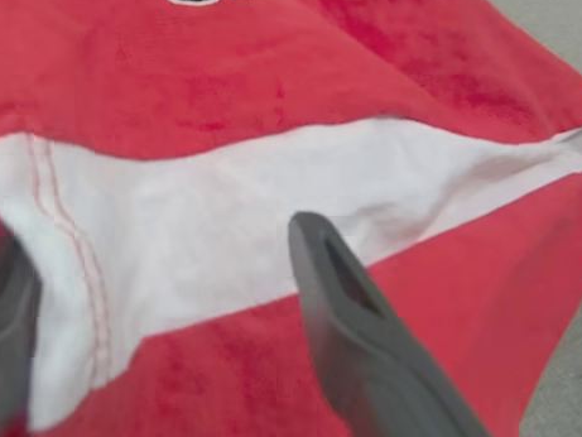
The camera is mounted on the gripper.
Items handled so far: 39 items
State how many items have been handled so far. 39 items
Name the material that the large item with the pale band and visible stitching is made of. fabric
camera to point (76, 47) longer than camera to point (457, 302)? No
need distance the garment at (207, 66) to point (471, 354)
Roughly is fine. Roughly 10cm
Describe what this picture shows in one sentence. Dark gripper fingers are held over a red and white piece of cloth lying on a grey surface.
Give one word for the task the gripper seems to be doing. folding
